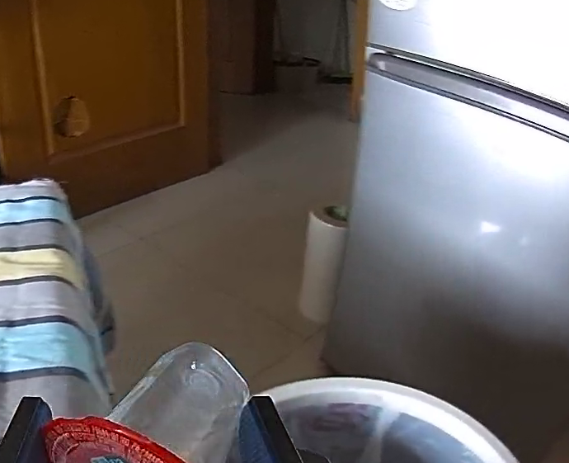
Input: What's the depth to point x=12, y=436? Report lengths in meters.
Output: 0.085 meters
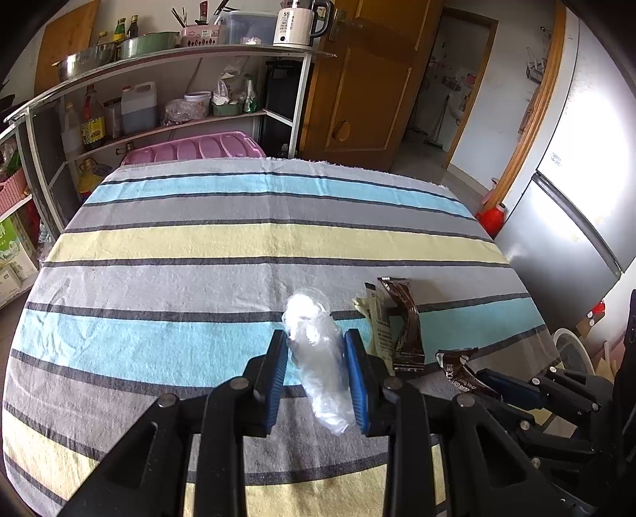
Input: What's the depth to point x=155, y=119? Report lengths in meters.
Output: 0.703 meters
